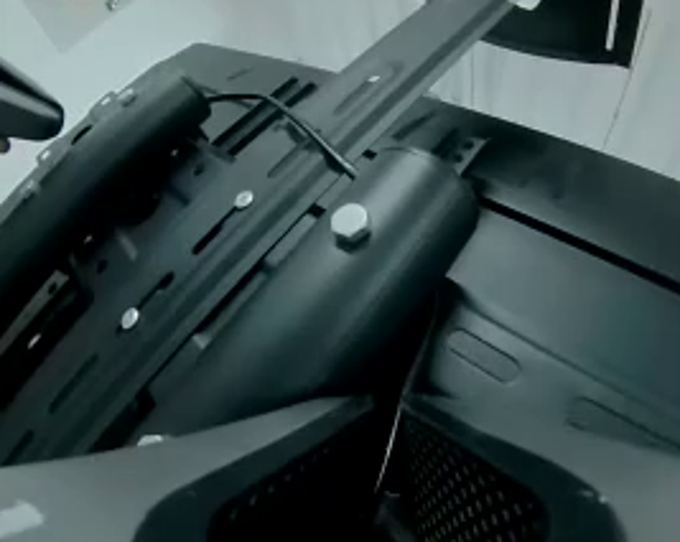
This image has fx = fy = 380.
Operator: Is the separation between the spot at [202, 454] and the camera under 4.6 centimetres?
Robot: No
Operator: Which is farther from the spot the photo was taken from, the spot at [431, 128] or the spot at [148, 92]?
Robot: the spot at [431, 128]
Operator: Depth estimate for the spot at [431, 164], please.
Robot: Looks like 13.1 centimetres.
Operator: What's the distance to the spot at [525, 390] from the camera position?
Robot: Depth: 12.9 centimetres.
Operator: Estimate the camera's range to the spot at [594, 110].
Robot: The spot at [594, 110] sits about 139.2 centimetres away.
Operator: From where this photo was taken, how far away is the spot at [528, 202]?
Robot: 25.9 centimetres, roughly.
